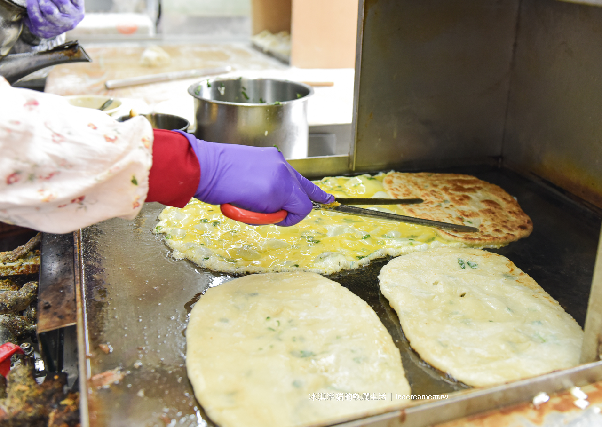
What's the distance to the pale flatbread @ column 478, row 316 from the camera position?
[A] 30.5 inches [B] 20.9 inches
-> A
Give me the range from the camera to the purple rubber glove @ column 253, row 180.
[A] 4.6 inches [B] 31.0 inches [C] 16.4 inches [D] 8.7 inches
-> B
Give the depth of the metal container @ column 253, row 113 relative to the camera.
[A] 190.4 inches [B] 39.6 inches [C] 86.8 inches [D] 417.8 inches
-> B
